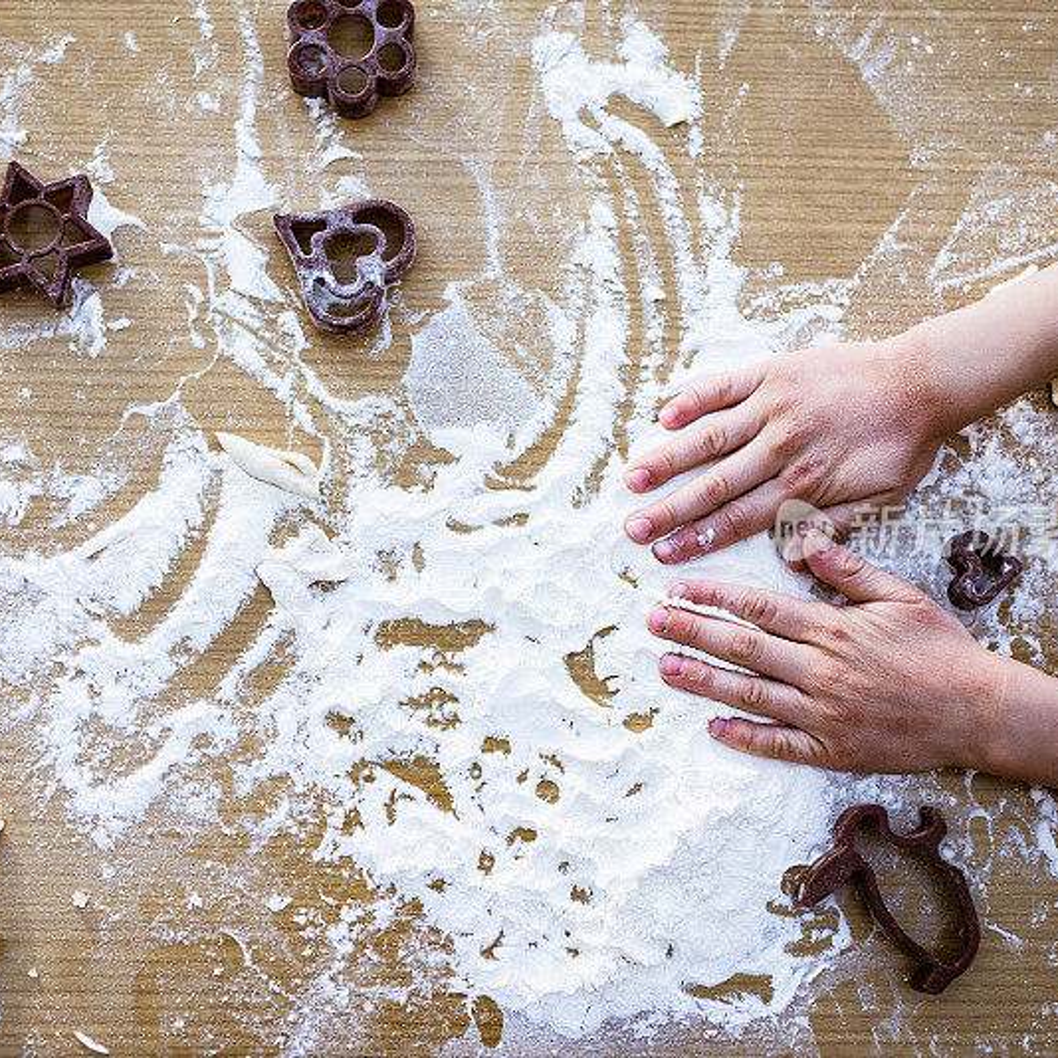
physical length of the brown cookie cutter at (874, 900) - 9 centimeters
